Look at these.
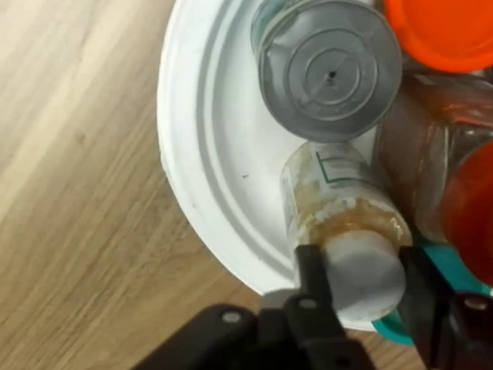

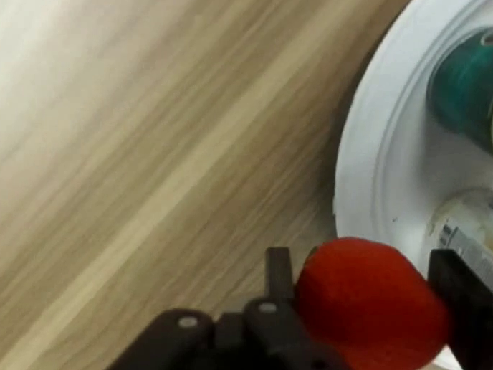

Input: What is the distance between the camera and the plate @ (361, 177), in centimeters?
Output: 21.0
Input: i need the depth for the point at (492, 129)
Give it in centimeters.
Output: 17.2
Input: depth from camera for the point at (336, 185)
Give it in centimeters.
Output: 20.9
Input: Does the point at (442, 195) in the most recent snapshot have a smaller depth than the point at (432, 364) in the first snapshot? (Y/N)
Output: N
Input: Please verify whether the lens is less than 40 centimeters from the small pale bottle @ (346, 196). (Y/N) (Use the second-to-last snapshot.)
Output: Y
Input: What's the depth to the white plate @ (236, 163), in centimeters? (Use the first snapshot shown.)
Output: 24.0
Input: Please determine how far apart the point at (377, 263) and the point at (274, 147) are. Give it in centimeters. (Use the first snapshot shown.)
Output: 9.8
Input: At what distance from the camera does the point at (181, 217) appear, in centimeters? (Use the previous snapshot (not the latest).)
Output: 25.7
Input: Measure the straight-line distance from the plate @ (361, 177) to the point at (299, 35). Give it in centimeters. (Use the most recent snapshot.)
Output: 6.1
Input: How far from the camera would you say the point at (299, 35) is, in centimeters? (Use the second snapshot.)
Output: 20.8
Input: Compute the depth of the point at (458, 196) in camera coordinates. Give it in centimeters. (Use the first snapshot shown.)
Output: 14.1
